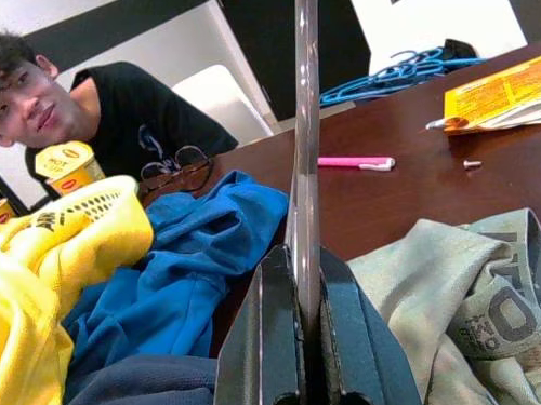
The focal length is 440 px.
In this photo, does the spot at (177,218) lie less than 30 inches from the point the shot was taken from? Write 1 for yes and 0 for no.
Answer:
1
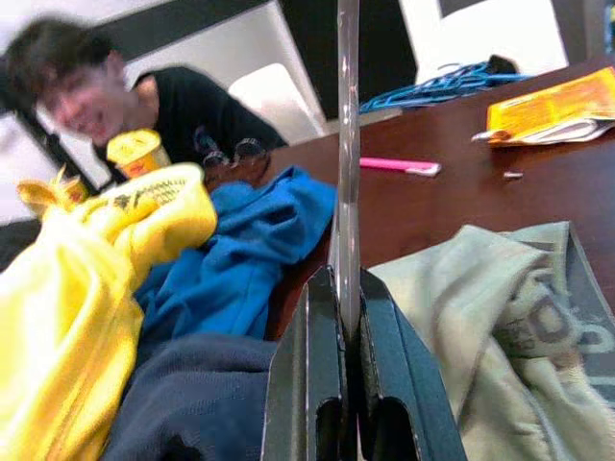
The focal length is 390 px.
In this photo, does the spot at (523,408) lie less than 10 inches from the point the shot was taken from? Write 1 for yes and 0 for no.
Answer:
1
